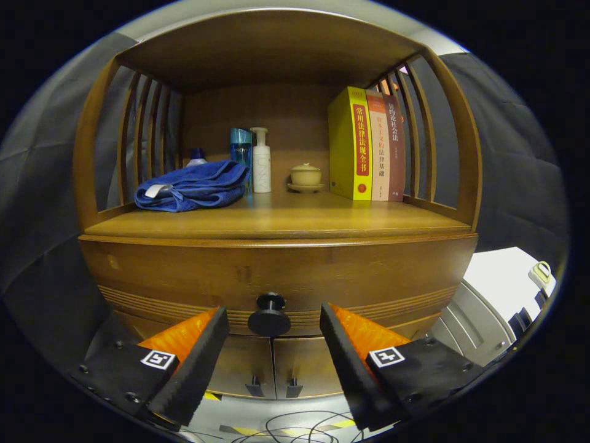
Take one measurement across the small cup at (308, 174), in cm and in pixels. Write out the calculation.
Actual span ≈ 7.4 cm
Edge pixels: (290, 174), (321, 174)
Span in pixels = 321 - 290 = 31 px
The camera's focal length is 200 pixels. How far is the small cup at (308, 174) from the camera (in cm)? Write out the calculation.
Distance from the camera = focal length * actual span / span in pixels = 200 * 7.4 / 31 = 47.7 cm
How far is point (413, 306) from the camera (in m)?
0.22
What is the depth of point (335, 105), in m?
0.40
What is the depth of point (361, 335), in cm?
9.2
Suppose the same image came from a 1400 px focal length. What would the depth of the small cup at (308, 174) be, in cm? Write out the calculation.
Distance from the camera = focal length * actual span / span in pixels = 1400 * 7.4 / 31 = 334.2 cm
